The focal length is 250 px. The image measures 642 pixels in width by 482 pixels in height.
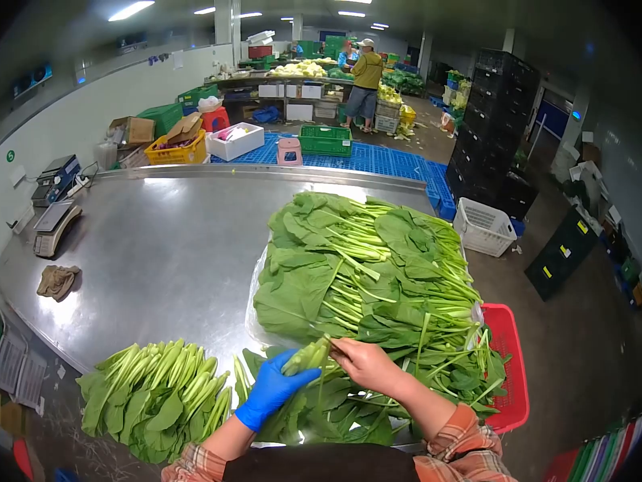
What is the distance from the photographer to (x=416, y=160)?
287.9 centimetres

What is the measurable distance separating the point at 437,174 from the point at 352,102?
168.2 cm

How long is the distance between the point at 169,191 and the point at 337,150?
1.996 metres

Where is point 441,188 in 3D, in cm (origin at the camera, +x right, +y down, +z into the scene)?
(132.6, -57.5, 244.9)

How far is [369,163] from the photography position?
8.670 ft

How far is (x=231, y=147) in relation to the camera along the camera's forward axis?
2406 mm

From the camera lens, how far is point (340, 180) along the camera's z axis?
1.126 metres

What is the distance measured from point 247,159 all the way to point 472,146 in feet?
7.753

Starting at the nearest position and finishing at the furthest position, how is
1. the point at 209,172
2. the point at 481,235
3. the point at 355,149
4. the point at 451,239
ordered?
the point at 451,239
the point at 209,172
the point at 481,235
the point at 355,149

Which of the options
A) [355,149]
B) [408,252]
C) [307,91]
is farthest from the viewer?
[307,91]

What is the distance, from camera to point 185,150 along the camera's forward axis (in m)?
1.821

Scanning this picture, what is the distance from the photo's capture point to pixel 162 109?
2058 mm

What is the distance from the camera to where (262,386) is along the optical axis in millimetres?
302

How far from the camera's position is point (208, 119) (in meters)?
2.553

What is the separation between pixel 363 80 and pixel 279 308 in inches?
146.98

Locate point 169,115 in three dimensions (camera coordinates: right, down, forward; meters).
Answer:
(-1.666, -1.409, 2.083)

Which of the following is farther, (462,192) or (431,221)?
(462,192)

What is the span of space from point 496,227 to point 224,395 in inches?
106.07

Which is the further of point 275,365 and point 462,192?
point 462,192

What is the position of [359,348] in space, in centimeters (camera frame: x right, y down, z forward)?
(5.9, 15.8, 33.7)

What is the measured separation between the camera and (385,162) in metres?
2.742

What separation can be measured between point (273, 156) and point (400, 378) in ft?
8.846

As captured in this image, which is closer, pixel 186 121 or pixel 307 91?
pixel 186 121
